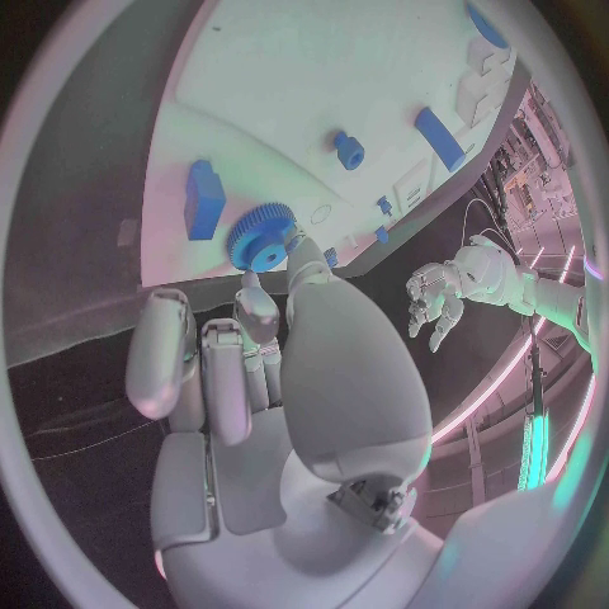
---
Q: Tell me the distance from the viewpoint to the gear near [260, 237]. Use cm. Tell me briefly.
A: Roughly 12.1 centimeters.
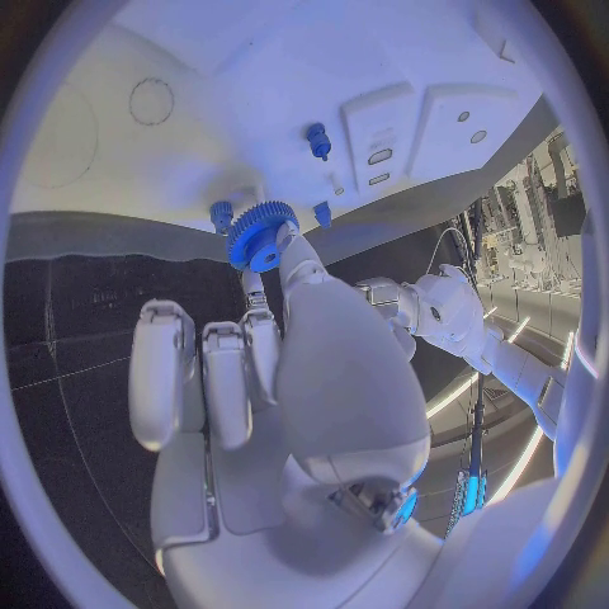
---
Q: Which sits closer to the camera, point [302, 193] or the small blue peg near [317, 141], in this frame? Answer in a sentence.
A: It's the small blue peg near [317, 141].
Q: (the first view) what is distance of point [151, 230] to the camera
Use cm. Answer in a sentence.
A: The camera is 7.4 centimeters from point [151, 230].
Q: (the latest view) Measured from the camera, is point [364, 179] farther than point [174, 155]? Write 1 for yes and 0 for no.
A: 1
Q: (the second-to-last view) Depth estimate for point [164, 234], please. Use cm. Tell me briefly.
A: 8.3 centimeters from the camera.
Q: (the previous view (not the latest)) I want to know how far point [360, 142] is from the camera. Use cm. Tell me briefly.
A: Around 8.6 centimeters.
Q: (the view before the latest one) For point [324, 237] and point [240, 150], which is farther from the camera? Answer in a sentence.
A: That would be point [324, 237].
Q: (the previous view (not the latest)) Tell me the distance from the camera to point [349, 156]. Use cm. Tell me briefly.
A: 7.3 centimeters or so.
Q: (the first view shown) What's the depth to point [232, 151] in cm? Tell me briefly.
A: Maybe 6.8 centimeters.
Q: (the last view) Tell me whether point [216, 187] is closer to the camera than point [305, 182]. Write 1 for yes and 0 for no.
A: 1
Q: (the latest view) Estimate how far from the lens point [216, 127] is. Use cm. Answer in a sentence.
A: It's roughly 7.4 centimeters from the lens.
